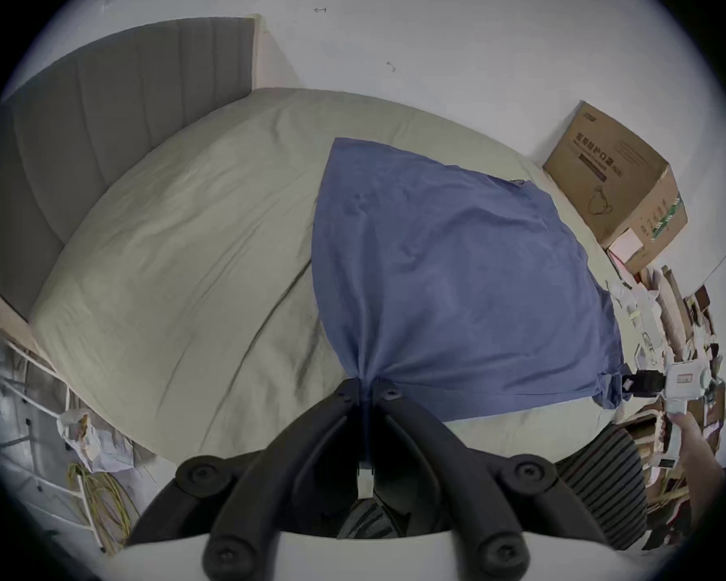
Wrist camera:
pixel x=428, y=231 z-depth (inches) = 11
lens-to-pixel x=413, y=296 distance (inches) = 9
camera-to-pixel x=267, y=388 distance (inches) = 7
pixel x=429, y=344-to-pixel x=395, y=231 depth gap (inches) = 3
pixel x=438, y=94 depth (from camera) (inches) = 28
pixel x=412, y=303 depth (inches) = 8
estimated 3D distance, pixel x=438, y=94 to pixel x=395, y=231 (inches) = 37
